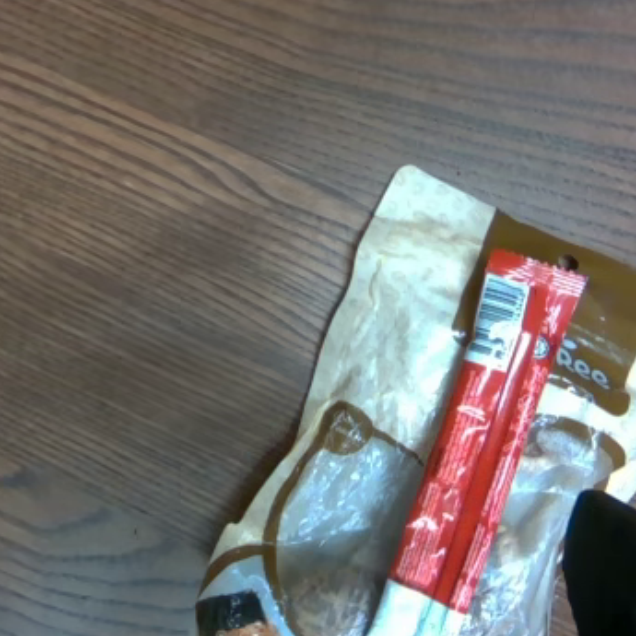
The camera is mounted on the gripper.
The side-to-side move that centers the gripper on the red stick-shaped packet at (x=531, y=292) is 10 cm to the right.
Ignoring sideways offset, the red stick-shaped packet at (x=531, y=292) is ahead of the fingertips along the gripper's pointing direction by 12 cm.
